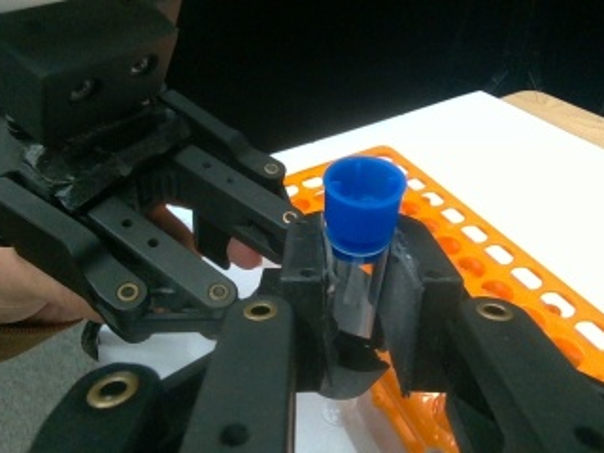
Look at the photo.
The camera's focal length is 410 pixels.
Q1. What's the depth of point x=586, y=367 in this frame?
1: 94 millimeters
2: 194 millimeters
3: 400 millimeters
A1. 2

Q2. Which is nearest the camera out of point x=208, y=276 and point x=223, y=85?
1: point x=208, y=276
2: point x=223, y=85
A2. 1

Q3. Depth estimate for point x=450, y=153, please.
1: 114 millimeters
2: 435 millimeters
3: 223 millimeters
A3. 2

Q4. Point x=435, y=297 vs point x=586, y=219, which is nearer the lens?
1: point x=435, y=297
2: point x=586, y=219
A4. 1

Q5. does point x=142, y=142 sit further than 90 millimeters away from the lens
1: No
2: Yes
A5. 2

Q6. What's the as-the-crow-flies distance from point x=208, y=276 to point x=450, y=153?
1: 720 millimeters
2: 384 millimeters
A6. 2

